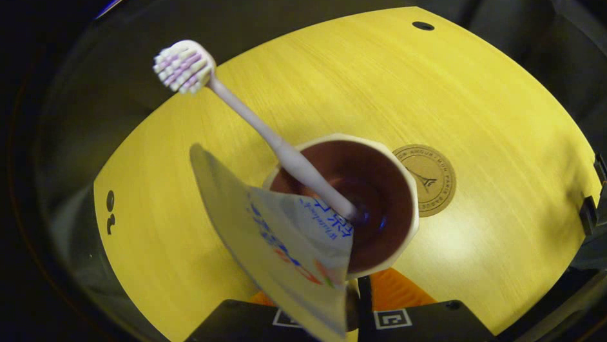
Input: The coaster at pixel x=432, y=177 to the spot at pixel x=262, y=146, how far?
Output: 0.211 m
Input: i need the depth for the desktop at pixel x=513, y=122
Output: 0.189 m
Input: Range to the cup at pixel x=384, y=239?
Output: 0.104 m
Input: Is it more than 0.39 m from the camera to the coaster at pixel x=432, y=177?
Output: no
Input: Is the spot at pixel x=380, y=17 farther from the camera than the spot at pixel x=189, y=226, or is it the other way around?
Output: the spot at pixel x=380, y=17
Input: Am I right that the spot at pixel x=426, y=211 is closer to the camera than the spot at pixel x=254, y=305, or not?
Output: no
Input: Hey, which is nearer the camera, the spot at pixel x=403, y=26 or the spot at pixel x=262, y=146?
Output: the spot at pixel x=262, y=146
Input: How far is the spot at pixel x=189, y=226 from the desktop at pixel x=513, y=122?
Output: 0.521 m
